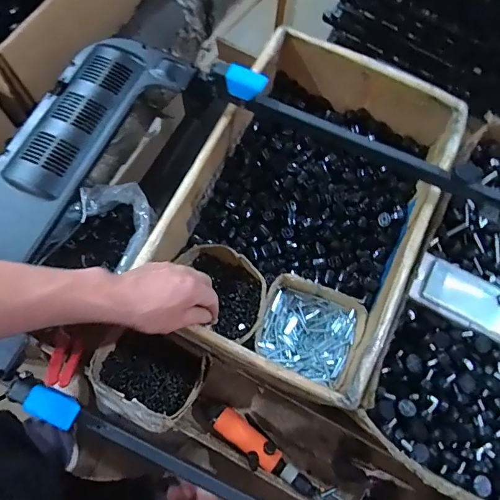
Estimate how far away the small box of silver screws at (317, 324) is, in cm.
67.1
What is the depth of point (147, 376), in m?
0.639
